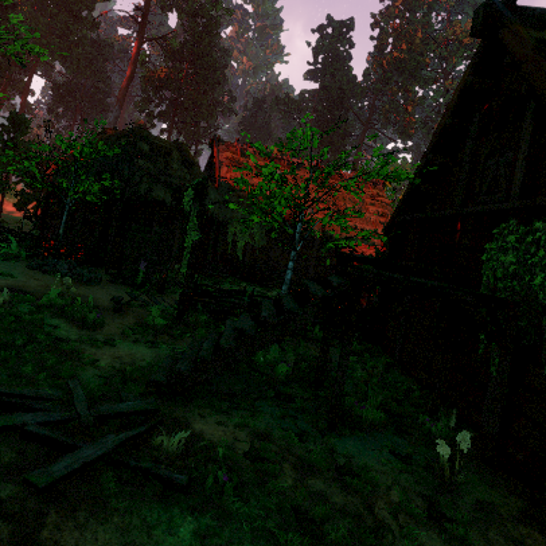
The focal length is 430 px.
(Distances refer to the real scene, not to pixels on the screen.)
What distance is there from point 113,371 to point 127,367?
260mm

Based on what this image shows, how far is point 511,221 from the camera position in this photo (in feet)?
23.9

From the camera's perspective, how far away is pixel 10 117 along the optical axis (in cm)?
3216

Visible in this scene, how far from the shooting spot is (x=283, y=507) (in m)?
4.41

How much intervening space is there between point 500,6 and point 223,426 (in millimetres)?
9094

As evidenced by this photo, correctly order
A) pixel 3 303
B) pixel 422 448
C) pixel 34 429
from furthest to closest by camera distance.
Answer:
pixel 3 303 > pixel 422 448 > pixel 34 429

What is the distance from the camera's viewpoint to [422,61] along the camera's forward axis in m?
59.3

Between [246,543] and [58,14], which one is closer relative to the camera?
[246,543]

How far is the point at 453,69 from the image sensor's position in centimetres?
7210

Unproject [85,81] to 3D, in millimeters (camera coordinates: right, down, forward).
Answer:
(-27368, -28009, 57608)

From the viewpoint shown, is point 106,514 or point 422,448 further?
point 422,448

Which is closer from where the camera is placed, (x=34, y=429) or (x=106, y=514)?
(x=106, y=514)

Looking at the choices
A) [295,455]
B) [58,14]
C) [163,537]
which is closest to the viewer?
[163,537]

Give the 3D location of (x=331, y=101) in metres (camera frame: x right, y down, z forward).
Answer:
(8.71, -26.03, 63.22)

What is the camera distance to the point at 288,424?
618cm

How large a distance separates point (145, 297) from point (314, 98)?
207ft

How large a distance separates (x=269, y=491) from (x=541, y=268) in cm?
482

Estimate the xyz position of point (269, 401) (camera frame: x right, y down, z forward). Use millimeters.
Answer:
(-83, 1876, 6758)

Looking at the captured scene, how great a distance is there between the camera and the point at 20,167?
14.5 m

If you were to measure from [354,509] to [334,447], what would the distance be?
3.51 ft

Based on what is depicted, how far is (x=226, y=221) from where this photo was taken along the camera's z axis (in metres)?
22.7

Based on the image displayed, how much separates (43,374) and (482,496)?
561 cm

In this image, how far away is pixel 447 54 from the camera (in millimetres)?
63532
